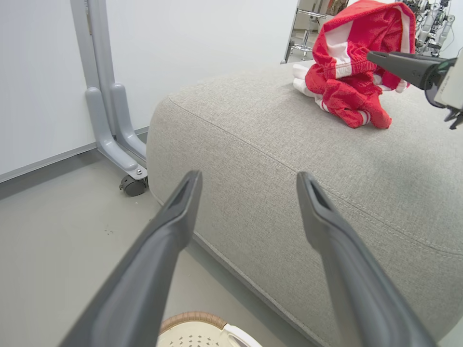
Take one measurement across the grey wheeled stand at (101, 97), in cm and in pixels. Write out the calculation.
Physical span ~ 10.2 cm
Opposite edges: (86, 102), (125, 91)
Span in the image = sqrt((125 - 86)**2 + (102 - 91)**2) = 41 px
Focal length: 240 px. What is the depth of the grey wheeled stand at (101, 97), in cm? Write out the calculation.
Depth = focal length * physical span / span in the image = 240 * 10.2 / 41 = 59.7 cm
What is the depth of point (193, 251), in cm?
54.2
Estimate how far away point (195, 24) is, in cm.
75.6
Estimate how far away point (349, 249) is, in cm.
6.8
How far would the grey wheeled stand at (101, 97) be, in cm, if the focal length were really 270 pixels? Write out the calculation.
Depth = focal length * physical span / span in the image = 270 * 10.2 / 41 = 67.2 cm
